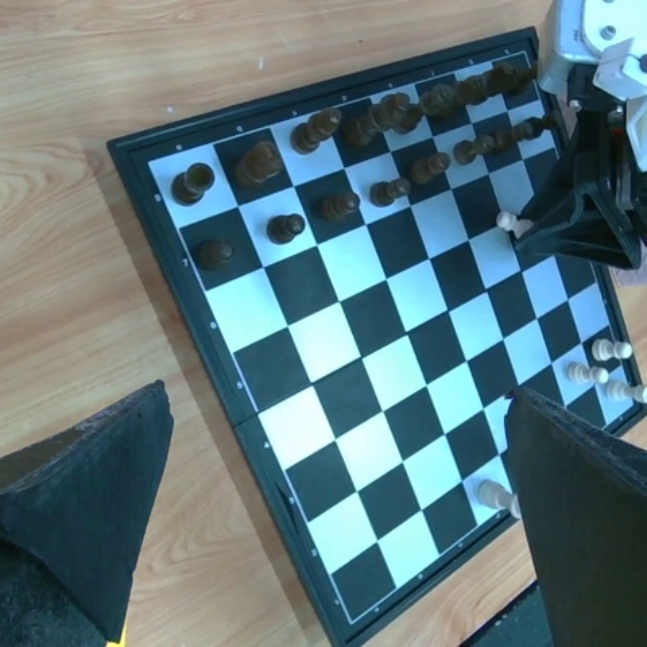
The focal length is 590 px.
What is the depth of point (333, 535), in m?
0.34
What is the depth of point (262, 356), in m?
0.32
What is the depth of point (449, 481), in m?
0.38
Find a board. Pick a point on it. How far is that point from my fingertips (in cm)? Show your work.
Where the fingertips would meet: pixel (338, 397), depth ≈ 14.9 cm
Board: pixel (374, 326), depth ≈ 35.5 cm
Ahead = object depth − fingertip depth = 35.5 − 14.9 = 20.6 cm
Right of the fingertips ≈ 2.0 cm
Down from the fingertips ≈ -1.9 cm
Straight-line distance = √(ahead² + right² + down²) = √(20.6² + 2.0² + (-1.9)²) = 20.8 cm
